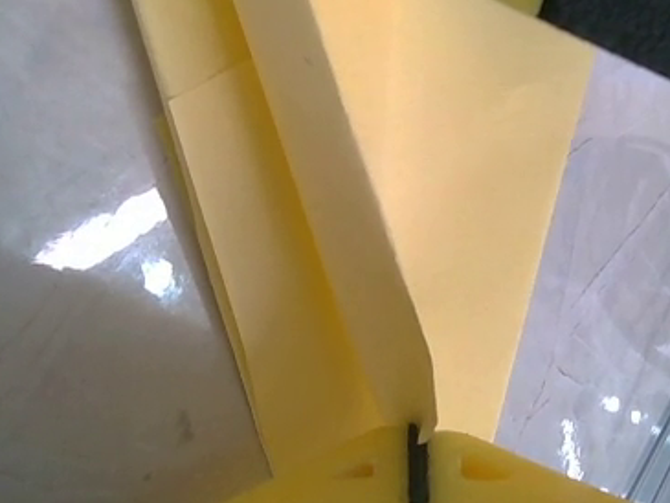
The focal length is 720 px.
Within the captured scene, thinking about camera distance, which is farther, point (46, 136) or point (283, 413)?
point (283, 413)

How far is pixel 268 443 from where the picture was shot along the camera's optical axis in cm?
9.2

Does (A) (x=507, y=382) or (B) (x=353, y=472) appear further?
(A) (x=507, y=382)

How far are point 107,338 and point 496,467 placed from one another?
4.3 cm

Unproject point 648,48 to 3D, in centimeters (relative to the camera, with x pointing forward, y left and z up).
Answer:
(4.5, -2.1, 1.3)

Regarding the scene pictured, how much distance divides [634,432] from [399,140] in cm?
17.1

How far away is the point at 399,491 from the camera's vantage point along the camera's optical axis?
0.075 m

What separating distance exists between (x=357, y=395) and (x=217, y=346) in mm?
23

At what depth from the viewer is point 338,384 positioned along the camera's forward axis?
0.313 feet

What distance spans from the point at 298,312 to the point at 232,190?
0.061 feet

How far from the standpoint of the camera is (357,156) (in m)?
0.079

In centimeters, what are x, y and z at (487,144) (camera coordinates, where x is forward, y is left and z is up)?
(11.6, -2.5, 1.8)

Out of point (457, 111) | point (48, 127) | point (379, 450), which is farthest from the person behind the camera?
point (457, 111)

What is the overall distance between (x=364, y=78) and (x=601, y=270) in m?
0.106

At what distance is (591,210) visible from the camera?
0.159 m

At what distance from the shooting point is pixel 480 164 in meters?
0.116

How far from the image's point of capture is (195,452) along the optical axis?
85 millimetres

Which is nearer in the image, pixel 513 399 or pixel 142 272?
pixel 142 272

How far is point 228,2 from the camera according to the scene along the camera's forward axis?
2.80 inches

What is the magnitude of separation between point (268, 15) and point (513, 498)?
0.054 metres

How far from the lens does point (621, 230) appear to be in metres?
0.178

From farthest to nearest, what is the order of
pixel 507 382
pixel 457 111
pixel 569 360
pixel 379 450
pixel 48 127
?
pixel 569 360 > pixel 507 382 > pixel 457 111 > pixel 379 450 > pixel 48 127

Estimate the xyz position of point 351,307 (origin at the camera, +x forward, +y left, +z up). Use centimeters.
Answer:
(8.9, -0.2, -0.7)
